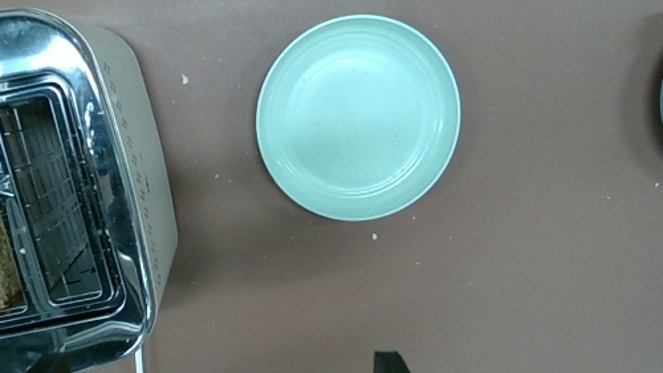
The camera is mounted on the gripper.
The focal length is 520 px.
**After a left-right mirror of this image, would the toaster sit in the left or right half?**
right

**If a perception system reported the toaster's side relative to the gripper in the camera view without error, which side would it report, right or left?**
left

